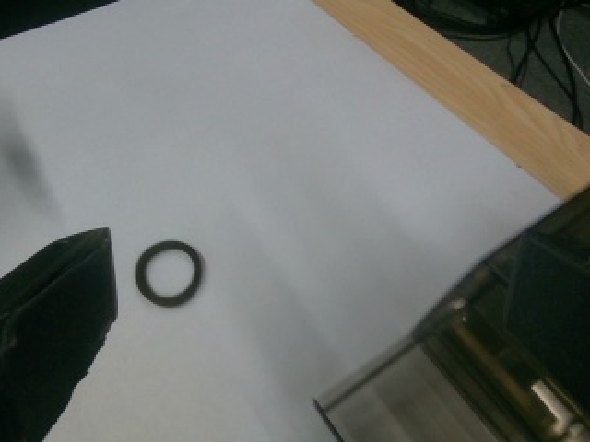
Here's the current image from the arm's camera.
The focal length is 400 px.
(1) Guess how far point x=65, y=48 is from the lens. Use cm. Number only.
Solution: 39
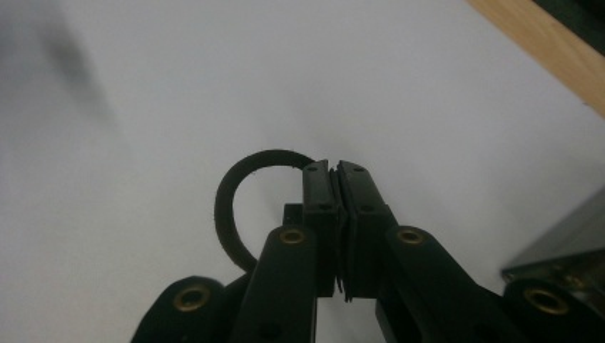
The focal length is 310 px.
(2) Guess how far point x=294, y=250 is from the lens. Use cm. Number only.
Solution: 7
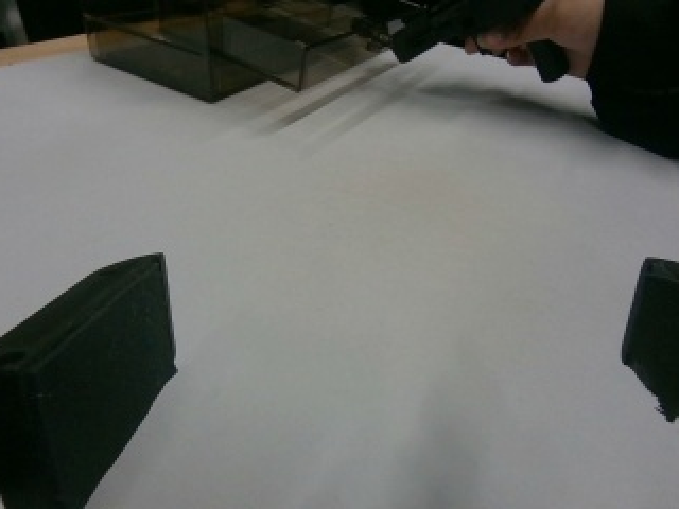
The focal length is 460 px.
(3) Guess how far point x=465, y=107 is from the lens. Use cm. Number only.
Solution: 41
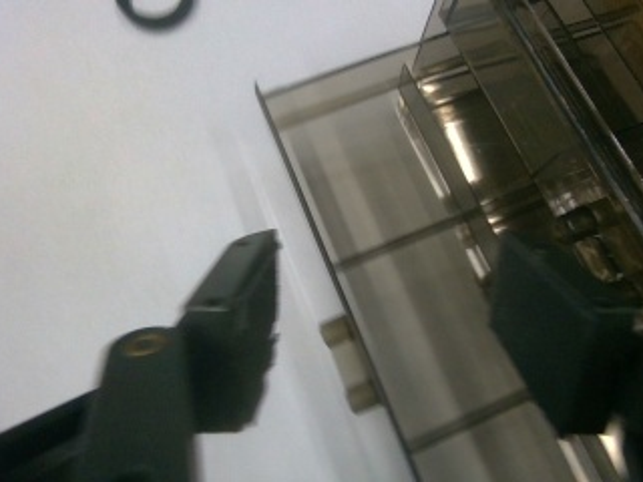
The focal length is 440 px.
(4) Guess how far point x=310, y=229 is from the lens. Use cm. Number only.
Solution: 22
